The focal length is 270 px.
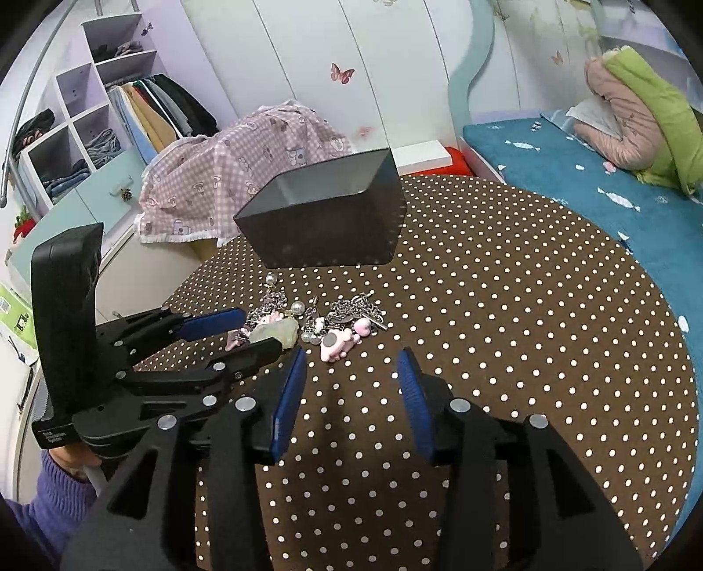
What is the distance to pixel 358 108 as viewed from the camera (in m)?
1.195

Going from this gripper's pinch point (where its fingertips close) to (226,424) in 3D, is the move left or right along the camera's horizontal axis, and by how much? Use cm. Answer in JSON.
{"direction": "left", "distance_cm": 3.6}

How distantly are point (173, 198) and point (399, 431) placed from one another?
104.4 cm

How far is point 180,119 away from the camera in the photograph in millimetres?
942

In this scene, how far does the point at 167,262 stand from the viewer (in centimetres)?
88.8

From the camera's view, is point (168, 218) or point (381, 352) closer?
point (381, 352)

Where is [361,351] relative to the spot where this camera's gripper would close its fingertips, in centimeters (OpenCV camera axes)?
(0.6, 0.6, 4.4)

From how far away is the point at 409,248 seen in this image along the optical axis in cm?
22.9

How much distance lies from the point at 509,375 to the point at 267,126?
1079 mm

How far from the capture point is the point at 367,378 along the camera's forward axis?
0.158 meters

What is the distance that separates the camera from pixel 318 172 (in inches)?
9.73

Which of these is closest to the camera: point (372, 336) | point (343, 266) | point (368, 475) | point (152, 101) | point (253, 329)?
point (368, 475)

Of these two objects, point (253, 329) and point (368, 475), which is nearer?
point (368, 475)

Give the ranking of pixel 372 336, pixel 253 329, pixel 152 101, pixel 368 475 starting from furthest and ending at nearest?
1. pixel 152 101
2. pixel 253 329
3. pixel 372 336
4. pixel 368 475

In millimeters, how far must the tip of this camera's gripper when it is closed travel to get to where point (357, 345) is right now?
49

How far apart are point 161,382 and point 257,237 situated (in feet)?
0.562

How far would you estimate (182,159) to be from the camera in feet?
3.088

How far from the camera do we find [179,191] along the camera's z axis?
0.789 m

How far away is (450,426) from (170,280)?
111.3 centimetres

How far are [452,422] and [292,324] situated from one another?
0.151 meters

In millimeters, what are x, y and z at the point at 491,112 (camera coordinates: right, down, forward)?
(748, -929, 1088)

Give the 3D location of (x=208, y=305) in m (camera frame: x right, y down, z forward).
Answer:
(-0.162, 0.022, 0.278)

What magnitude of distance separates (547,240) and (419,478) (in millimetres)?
197

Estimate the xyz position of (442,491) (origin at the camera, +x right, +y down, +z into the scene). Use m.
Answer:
(0.044, 0.099, 0.098)

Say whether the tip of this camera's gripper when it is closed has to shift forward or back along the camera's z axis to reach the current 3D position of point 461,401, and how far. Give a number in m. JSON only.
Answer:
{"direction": "back", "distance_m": 0.054}

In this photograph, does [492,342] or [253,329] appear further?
[253,329]

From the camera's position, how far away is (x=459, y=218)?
234 mm
